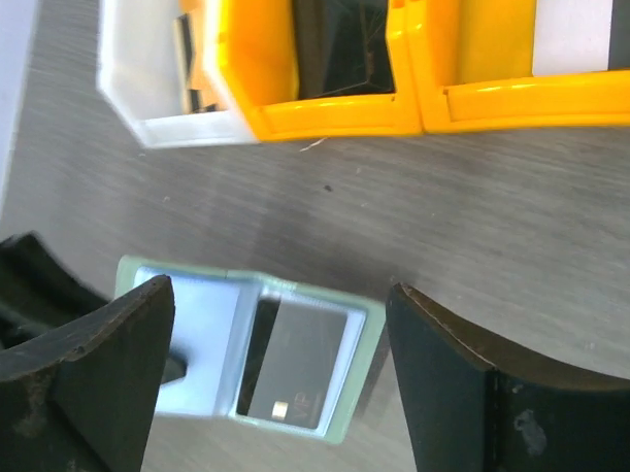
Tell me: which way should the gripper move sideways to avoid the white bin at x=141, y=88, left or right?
right

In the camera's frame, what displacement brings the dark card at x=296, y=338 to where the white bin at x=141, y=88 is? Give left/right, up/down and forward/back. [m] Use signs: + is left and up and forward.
[+0.125, +0.182, +0.106]

